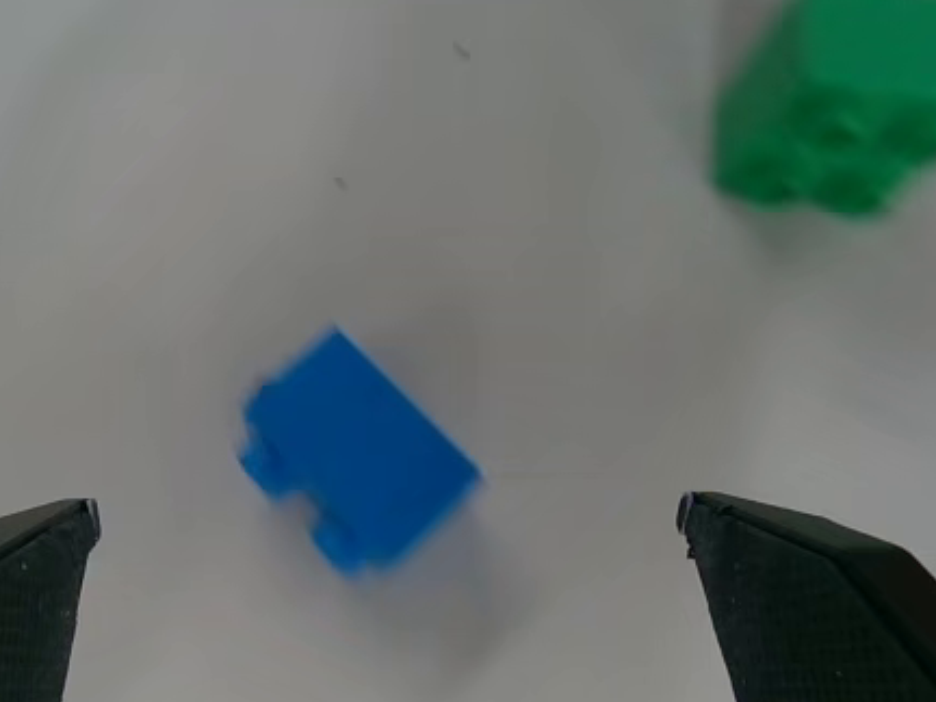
What does the blue brick @ column 339, row 438 measure across, in meters? Format: JSON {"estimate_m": 0.020}
wondering how long the blue brick @ column 339, row 438 is
Report lengths in meters. Format: JSON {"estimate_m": 0.031}
Between the green brick @ column 865, row 87 and the blue brick @ column 339, row 438, how far is it, in meters? Format: JSON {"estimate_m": 0.090}
Give the depth of the blue brick @ column 339, row 438 relative to the camera. Report lengths in meters. Format: JSON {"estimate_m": 0.120}
